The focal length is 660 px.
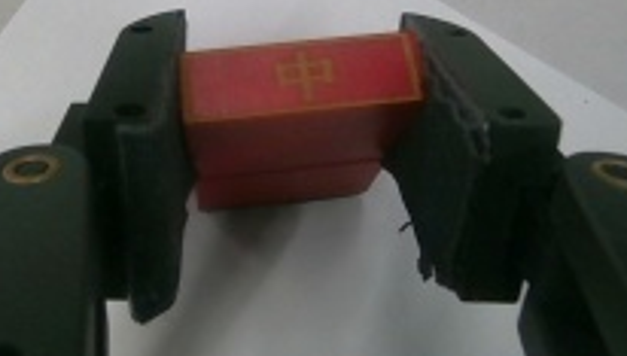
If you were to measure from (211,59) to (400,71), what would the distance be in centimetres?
2.8

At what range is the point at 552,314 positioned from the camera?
0.09 metres

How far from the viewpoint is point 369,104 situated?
3.81 inches

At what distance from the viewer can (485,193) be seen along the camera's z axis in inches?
3.41

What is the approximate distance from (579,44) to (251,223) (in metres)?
0.08

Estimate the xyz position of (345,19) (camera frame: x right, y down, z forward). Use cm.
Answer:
(0.6, -3.3, 13.9)

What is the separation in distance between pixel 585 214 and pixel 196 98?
5.2cm

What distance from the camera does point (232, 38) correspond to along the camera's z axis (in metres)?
0.13

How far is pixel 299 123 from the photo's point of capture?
0.316 ft

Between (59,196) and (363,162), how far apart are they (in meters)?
0.05

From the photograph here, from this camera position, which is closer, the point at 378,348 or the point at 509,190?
the point at 509,190

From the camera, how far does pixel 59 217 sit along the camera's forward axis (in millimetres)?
68

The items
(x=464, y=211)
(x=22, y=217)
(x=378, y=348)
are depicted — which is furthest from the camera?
(x=378, y=348)

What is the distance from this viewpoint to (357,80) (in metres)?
0.10

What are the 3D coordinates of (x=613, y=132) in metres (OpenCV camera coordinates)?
(0.061, -0.010, 0.141)

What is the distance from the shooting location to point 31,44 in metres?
0.13

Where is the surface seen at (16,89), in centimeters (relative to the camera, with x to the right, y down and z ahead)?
(-5.8, -1.7, 12.3)

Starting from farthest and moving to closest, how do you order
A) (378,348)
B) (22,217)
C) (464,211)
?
1. (378,348)
2. (464,211)
3. (22,217)

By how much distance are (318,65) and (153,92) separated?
0.03 meters

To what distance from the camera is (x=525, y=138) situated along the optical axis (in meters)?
0.08

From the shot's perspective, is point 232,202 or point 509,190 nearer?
point 509,190

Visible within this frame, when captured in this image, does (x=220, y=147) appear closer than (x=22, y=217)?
No

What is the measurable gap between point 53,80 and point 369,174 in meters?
0.06
